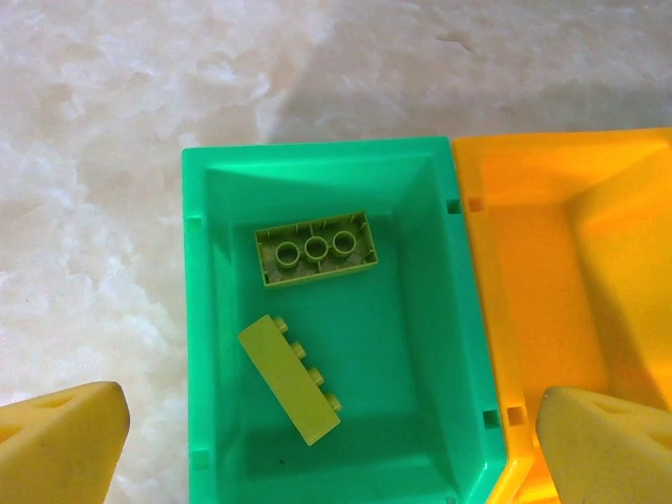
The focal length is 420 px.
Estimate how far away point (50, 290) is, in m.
0.232
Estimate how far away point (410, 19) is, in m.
0.301
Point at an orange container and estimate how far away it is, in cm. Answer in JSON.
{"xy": [568, 210], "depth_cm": 26.9}
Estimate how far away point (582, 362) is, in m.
0.249
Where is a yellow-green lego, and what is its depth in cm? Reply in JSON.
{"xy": [295, 383], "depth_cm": 20.0}
